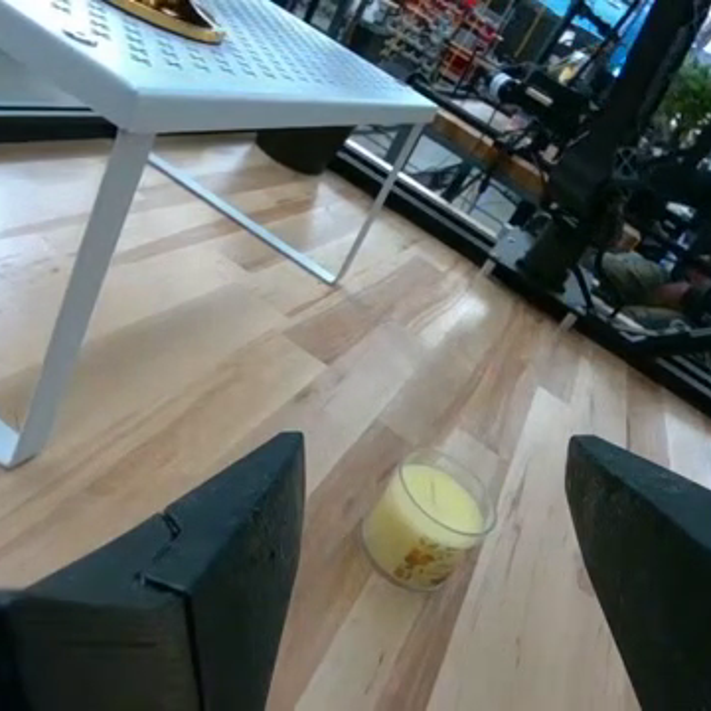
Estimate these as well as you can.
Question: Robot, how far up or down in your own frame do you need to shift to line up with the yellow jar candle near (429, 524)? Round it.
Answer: Just 11 cm down.

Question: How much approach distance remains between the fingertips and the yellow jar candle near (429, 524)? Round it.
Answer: Close to 15 cm.

